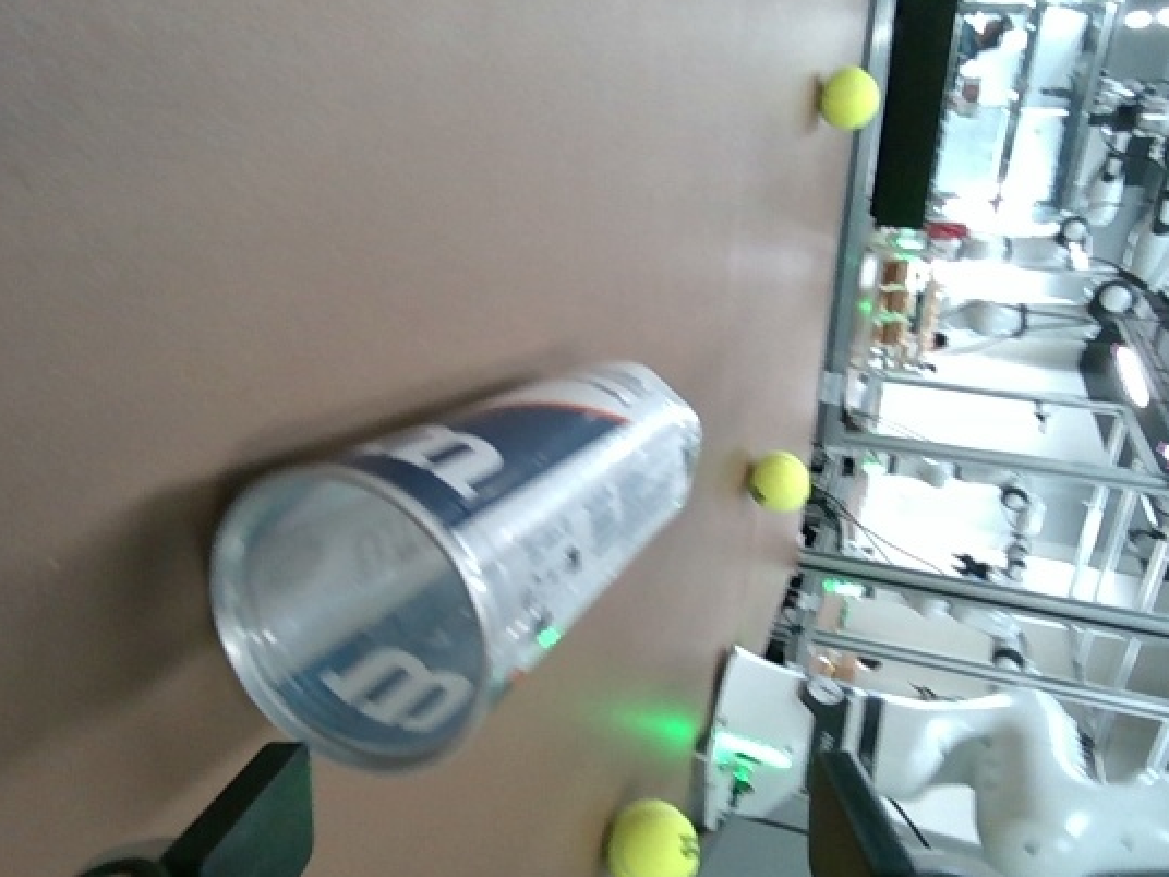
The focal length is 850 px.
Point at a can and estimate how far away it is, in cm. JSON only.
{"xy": [459, 555], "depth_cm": 19.4}
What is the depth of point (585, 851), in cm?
55.9
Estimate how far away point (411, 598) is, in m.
0.237
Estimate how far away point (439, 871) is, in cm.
35.3
